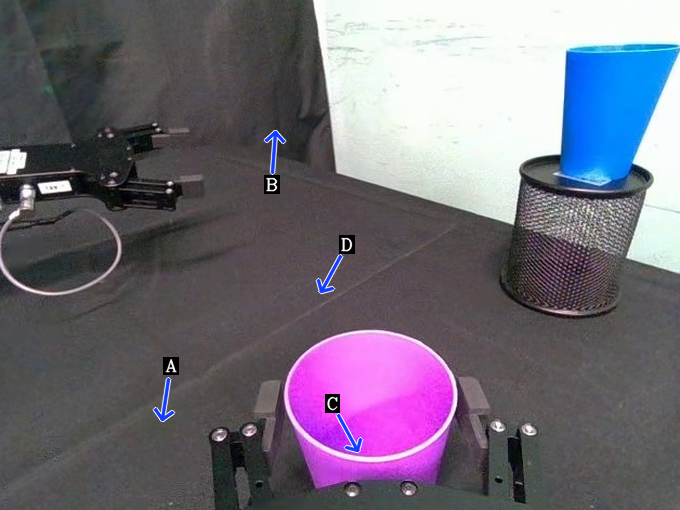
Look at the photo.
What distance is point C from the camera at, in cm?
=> ~17.9 cm
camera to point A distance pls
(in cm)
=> ~25.2 cm
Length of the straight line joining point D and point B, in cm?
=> ~66.4 cm
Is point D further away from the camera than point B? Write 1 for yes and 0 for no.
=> 0
